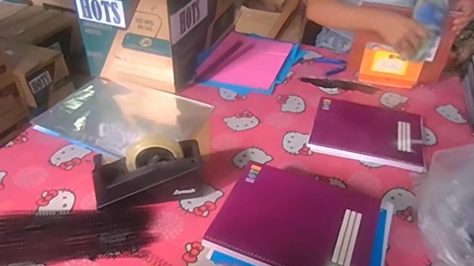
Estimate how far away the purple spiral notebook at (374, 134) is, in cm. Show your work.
Edges: (313, 124), (422, 146)
True span ≈ 26.4 cm
Span in pixels = √((422 - 313)² + (146 - 124)²) = 111 px
Focal length ≈ 400 px
Distance = focal length · true span / span in pixels = 400 · 26.4 / 111 = 95.1 cm
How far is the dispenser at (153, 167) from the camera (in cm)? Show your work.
Edges: (93, 184), (198, 142)
True span ≈ 21.4 cm
Span in pixels = √((198 - 93)² + (184 - 142)²) = 113 px
Distance = focal length · true span / span in pixels = 400 · 21.4 / 113 = 75.8 cm
